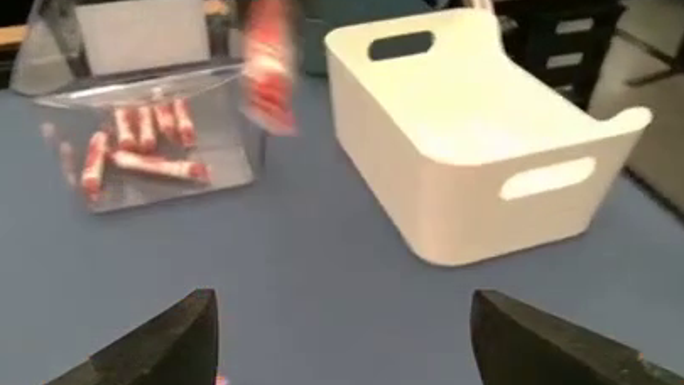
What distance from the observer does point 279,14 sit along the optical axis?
7.26 inches

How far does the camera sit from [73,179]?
1.154ft

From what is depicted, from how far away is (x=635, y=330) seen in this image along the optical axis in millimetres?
302

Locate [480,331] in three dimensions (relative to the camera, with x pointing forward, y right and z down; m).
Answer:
(0.105, 0.026, 0.027)

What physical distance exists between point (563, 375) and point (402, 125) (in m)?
0.240

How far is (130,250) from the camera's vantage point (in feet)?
1.135

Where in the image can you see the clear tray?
(141, 90)

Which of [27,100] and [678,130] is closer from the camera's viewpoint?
[27,100]

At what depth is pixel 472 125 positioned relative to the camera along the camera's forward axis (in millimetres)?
451

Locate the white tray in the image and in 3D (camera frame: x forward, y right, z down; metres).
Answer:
(478,132), at (0.445, 0.106, -0.046)

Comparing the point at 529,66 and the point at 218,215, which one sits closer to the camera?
the point at 218,215

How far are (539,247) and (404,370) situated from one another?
13.1 cm

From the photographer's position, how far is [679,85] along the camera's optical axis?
7.523 feet

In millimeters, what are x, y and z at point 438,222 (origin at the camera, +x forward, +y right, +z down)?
(313, 53, 17)

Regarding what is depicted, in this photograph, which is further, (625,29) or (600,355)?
(625,29)

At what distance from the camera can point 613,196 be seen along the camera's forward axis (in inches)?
15.48

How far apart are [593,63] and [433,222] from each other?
0.520 metres

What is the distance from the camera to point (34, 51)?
370 millimetres

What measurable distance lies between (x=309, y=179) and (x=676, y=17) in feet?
10.036
